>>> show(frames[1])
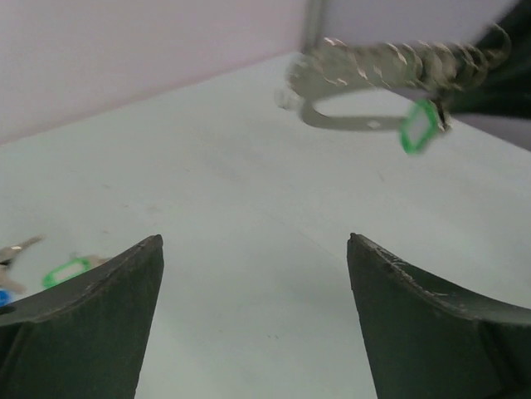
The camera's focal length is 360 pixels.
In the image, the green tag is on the right.
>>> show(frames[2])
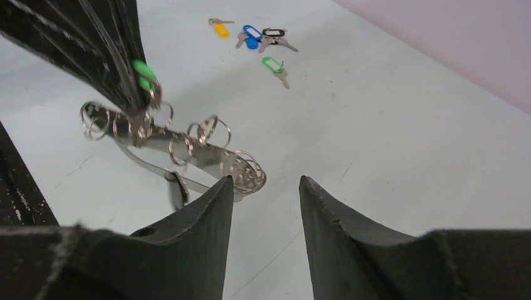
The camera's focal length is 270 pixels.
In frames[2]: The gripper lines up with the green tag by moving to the left.
